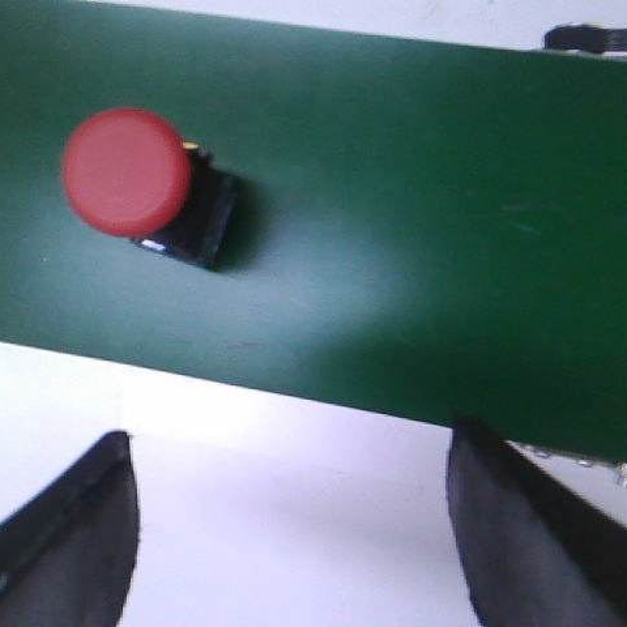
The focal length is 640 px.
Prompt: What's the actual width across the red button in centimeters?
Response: 3.2

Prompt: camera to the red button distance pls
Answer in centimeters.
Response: 15.6

